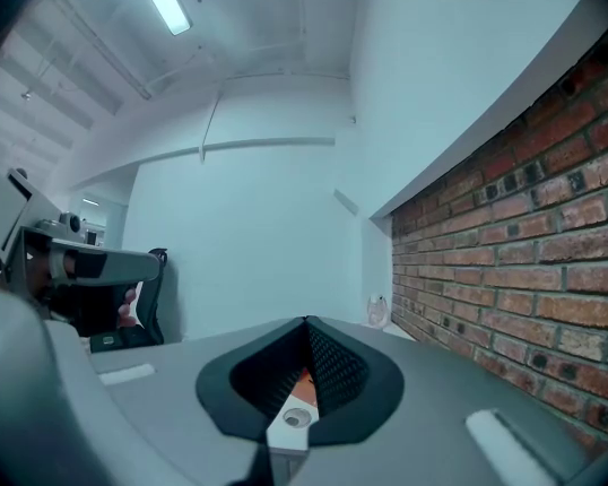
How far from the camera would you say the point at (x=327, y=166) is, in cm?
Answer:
129.5cm
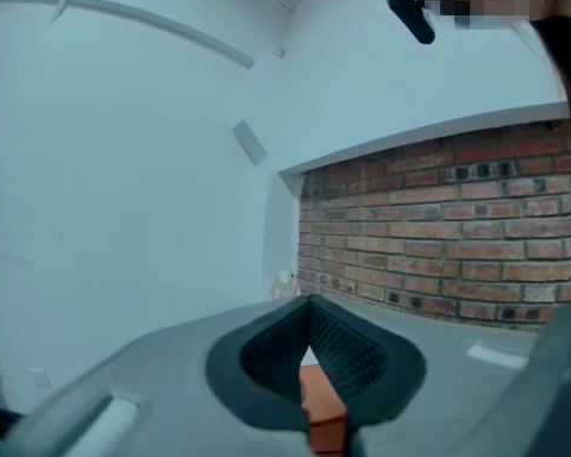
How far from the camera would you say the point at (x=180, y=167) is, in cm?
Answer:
72.1cm
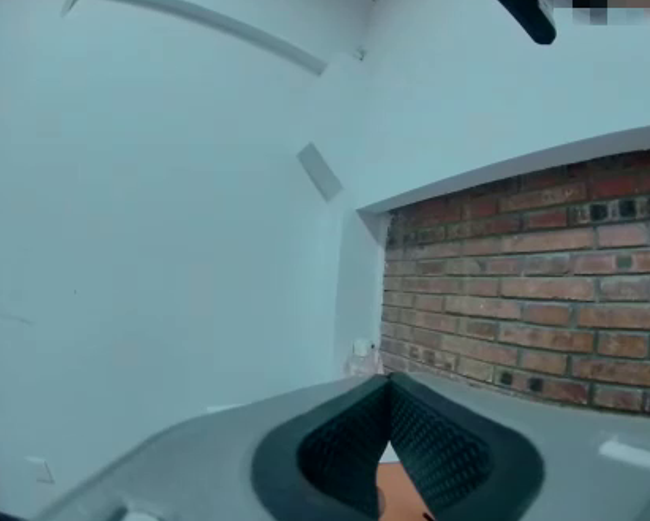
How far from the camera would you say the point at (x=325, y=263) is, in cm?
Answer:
93.5cm
